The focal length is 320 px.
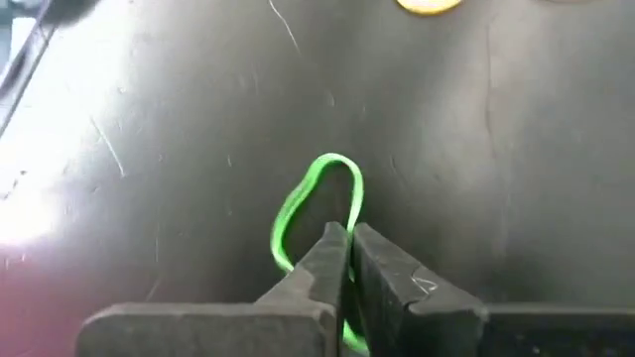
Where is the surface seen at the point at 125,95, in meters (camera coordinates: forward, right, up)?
(0.126, -0.077, 0.034)

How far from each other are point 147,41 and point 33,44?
0.167 feet

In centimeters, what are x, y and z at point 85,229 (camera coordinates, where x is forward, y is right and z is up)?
(12.4, -9.2, -1.9)

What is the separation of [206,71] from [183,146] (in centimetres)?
3.0

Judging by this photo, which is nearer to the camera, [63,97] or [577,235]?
[577,235]

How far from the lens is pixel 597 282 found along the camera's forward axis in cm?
10.3

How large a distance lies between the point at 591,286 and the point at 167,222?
148 mm

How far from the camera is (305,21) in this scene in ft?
0.395

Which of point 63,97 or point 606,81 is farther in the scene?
point 63,97

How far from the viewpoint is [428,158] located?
11.2 centimetres

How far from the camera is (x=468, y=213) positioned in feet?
0.357

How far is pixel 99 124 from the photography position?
127mm

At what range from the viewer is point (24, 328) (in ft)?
0.408

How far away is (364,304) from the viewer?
0.085m

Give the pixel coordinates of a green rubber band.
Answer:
(319, 193)

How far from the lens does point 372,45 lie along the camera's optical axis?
4.60 inches

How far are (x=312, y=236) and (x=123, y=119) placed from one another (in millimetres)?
87
